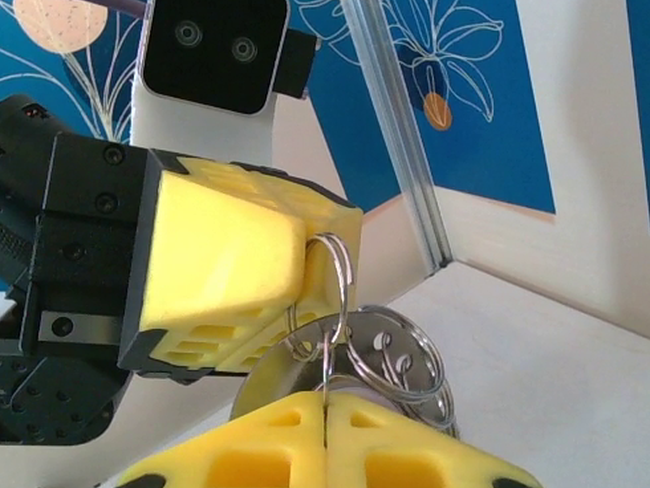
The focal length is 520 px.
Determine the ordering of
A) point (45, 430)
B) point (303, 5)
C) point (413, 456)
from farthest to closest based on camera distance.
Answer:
point (303, 5) > point (45, 430) > point (413, 456)

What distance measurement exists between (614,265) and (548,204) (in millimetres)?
107

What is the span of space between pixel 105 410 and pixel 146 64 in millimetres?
168

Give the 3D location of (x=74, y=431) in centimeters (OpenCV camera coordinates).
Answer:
(-11.9, 8.9, 24.6)

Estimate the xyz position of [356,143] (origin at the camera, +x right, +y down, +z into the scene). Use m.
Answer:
(0.049, -0.160, 0.831)

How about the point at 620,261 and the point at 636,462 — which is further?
the point at 620,261

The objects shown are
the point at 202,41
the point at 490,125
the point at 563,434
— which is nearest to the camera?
the point at 202,41

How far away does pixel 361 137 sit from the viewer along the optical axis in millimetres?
833

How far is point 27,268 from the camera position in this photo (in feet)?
0.746

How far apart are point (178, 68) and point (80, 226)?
2.25 inches

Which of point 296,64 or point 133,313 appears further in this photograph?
point 296,64

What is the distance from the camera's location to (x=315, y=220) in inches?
4.08

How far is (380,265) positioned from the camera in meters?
0.910

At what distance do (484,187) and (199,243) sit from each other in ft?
2.327

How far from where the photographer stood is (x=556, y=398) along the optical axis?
577mm

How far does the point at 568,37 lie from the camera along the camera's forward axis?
521 mm

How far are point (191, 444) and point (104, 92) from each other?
679mm

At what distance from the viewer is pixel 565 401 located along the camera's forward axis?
56.9 cm

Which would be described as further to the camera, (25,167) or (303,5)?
(303,5)

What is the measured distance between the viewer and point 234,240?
0.333 feet

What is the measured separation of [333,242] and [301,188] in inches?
1.86

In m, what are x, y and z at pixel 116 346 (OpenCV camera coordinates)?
(-0.065, 0.032, 0.162)

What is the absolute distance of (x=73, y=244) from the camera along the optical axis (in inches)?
5.97
